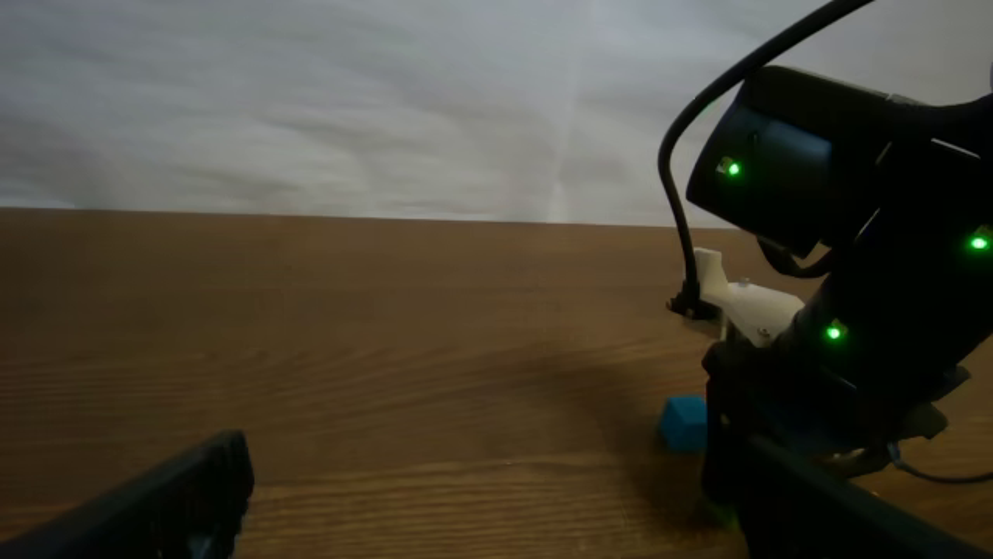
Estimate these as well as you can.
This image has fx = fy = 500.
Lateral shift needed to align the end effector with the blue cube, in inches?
4.9 inches right.
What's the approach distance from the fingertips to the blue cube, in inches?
Roughly 8.0 inches.
